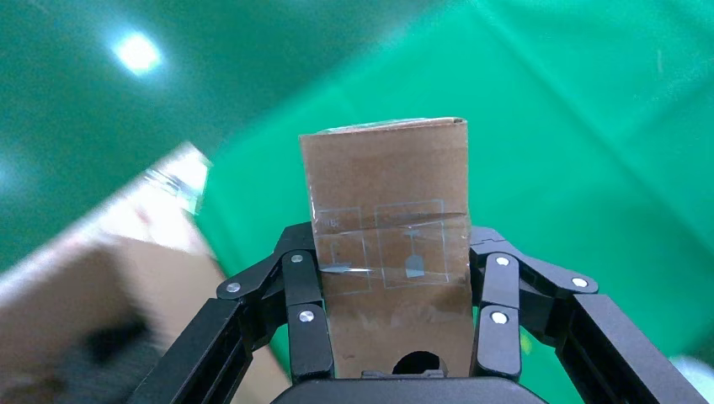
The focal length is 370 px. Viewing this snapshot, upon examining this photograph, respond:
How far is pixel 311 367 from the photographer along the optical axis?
0.076 metres

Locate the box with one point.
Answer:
(387,244)
